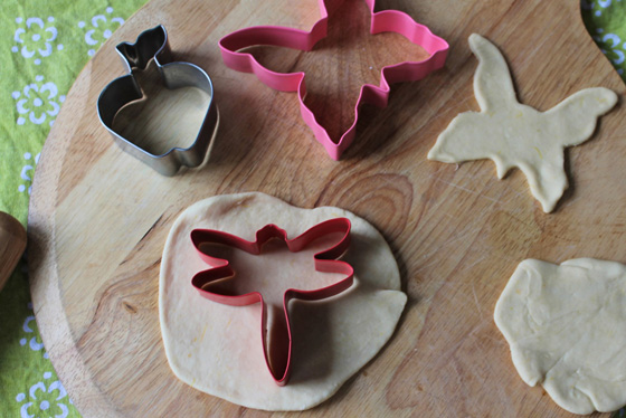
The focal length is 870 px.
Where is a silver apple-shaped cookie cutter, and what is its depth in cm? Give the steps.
Position in the image: (171, 82)
Edges: (136, 38), (181, 165)
Size in the image = √((181 − 136)² + (165 − 38)²) = 135 px
True size ≈ 8.3 cm
Distance = focal length × true size ÷ size in the image = 870 × 8.3 ÷ 135 = 53.5 cm
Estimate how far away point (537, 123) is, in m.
0.527
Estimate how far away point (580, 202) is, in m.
0.517
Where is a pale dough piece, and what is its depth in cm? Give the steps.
Position in the image: (237, 330)
Edges: (159, 307), (400, 312)
Size in the image = √((400 − 159)² + (312 − 307)²) = 241 px
True size ≈ 13.7 cm
Distance = focal length × true size ÷ size in the image = 870 × 13.7 ÷ 241 = 49.5 cm
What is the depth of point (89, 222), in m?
0.517
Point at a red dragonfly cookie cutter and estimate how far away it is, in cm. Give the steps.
Position in the image: (254, 247)
Edges: (200, 294), (350, 267)
Size in the image = √((350 − 200)² + (294 − 267)²) = 152 px
True size ≈ 8.7 cm
Distance = focal length × true size ÷ size in the image = 870 × 8.7 ÷ 152 = 49.8 cm
